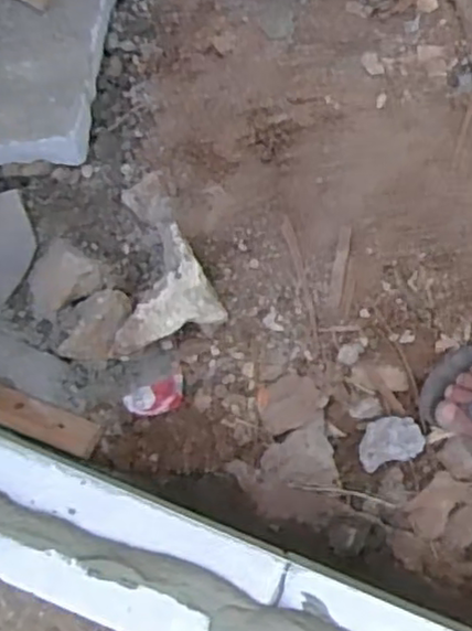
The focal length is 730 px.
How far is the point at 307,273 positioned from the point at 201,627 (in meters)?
0.393

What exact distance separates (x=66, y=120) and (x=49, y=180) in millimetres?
111

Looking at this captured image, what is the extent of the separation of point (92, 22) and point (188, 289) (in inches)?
12.70

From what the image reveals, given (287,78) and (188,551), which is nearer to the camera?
(188,551)

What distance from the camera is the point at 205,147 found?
2.675 ft

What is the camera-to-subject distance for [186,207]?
86.2cm

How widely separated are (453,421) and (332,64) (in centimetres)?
40.5

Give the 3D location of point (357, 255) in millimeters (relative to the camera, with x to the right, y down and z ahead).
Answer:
(138, -68, 816)

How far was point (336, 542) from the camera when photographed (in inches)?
31.28

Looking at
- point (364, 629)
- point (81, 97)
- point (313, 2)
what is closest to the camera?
point (364, 629)

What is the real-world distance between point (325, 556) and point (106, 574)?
271 mm

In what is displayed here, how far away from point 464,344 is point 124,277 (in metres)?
0.407

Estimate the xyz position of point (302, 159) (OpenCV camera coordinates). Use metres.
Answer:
(0.075, -0.175, 0.809)

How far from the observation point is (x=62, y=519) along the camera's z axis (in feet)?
2.034

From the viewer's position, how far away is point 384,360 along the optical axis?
826mm

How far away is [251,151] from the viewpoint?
827 millimetres

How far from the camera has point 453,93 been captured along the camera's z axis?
0.735 meters

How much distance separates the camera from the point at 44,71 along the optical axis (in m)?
0.812

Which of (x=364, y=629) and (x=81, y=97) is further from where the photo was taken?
(x=81, y=97)

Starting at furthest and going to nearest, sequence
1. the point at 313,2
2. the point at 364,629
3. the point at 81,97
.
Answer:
the point at 81,97 → the point at 313,2 → the point at 364,629

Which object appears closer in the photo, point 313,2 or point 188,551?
point 188,551

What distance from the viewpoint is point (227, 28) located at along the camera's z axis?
0.772 metres

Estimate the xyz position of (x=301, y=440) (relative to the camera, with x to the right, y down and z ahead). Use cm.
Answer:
(7.4, 14.0, 82.9)
